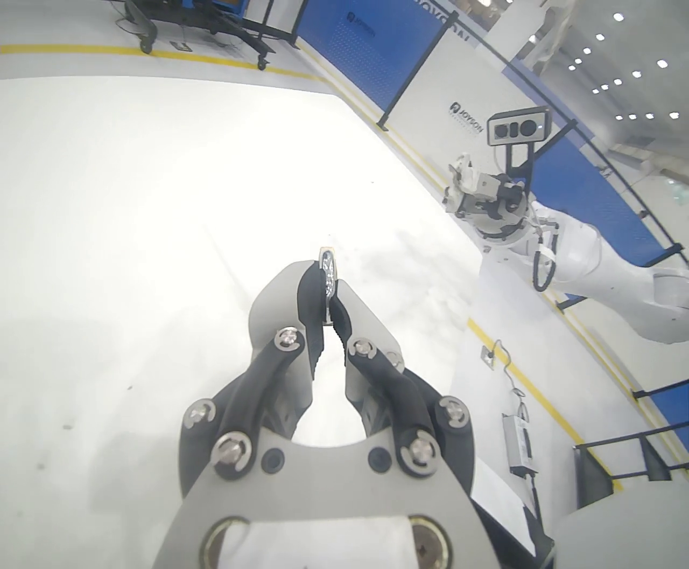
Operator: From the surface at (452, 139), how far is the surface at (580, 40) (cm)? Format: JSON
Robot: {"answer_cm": 161.4}
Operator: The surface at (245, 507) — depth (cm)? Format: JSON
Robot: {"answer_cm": 5.2}
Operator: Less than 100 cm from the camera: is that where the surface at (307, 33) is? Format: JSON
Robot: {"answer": false}
